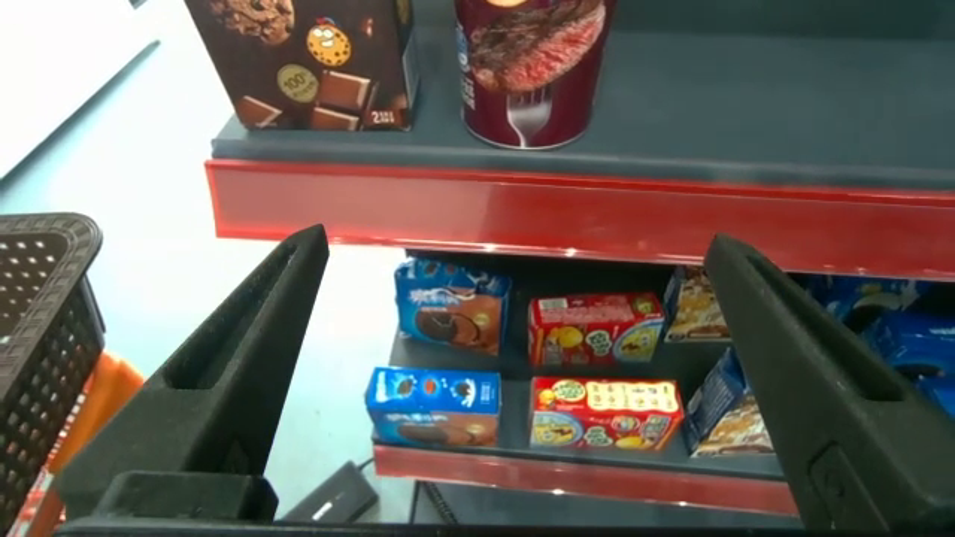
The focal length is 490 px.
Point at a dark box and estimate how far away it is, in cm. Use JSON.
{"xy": [314, 57], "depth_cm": 21.5}
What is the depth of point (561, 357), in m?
0.591
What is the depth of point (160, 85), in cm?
197.3
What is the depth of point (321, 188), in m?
0.237
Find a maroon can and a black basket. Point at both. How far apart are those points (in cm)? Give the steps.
Maroon can: at (531, 42), depth ≈ 19.4 cm
Black basket: at (51, 322), depth ≈ 25.4 cm
Difference across the image ≈ 27.3 cm
Depth difference = 25.4 - 19.4 = 6.0 cm
Distance = sqrt(difference across the image^2 + depth difference^2) = sqrt(27.3^2 + 6.0^2) = 28.0 cm
